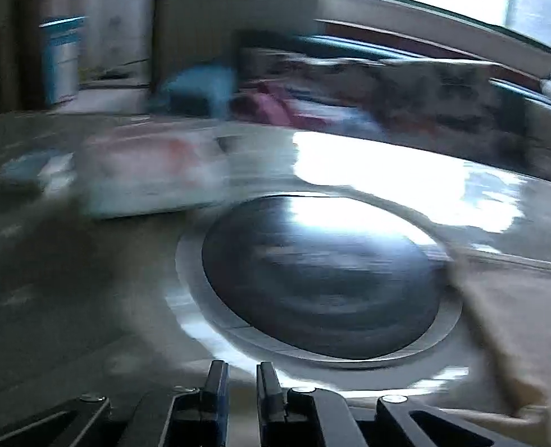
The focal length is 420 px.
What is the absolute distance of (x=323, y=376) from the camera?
9.41 inches

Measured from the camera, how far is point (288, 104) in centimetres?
154.2

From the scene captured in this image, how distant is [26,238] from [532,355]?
0.427 m

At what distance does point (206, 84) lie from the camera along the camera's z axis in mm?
1350

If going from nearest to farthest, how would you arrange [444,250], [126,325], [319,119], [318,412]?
[318,412]
[126,325]
[444,250]
[319,119]

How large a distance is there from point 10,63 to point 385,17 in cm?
223.9

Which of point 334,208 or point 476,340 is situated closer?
point 476,340

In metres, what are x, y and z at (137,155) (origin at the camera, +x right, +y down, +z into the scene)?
(-0.119, -0.062, 0.347)

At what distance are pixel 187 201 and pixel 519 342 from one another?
30.9cm

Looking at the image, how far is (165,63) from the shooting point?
191.8 centimetres

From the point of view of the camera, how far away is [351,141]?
63.1 centimetres

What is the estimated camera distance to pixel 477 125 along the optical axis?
182.5 cm

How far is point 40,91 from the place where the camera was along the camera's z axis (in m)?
1.989

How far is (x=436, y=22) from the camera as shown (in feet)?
7.745

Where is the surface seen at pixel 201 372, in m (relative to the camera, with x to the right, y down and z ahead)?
(-0.043, 0.086, 0.228)

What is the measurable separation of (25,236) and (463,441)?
35.8 centimetres

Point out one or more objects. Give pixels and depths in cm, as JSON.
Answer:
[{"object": "blue box", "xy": [61, 55], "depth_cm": 267.1}, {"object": "patterned sofa", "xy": [408, 95], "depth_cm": 179.4}, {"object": "dark round plate", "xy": [323, 278], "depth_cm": 32.7}]

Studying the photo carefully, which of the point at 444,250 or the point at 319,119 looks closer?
the point at 444,250
